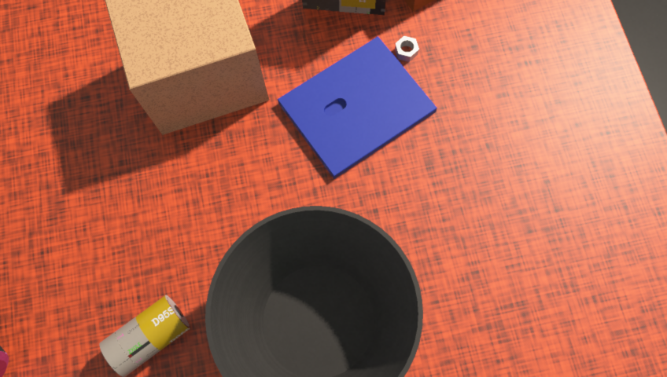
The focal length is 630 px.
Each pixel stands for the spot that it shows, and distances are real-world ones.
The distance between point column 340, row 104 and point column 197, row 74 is 13.5cm.
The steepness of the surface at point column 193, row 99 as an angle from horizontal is 90 deg.
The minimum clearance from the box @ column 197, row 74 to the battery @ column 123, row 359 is 14.7cm.
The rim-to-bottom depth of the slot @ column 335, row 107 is 0.5cm.
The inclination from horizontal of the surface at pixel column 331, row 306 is 0 deg.
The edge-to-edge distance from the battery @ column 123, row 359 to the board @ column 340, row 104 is 16.8cm.
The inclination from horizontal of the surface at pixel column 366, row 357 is 63 deg.
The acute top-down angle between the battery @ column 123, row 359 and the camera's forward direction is 57 deg.
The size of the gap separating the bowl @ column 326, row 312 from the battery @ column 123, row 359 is 4.2cm.
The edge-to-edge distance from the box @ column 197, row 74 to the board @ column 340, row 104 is 0.9cm.
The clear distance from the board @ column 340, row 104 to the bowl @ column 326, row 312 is 6.7cm.
